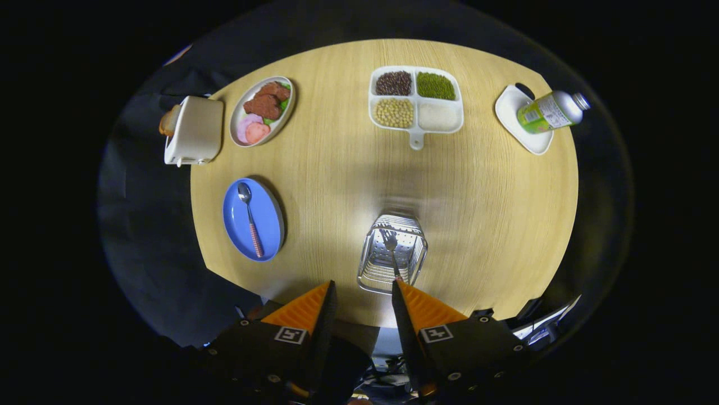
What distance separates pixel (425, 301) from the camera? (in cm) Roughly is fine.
10 cm.

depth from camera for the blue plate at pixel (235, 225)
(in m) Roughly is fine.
0.39 m.

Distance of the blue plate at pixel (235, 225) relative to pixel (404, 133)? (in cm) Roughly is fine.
45 cm.

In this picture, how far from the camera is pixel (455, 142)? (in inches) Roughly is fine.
10 in.

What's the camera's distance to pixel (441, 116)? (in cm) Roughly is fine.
23 cm.

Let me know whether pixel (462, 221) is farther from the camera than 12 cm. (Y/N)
Y.

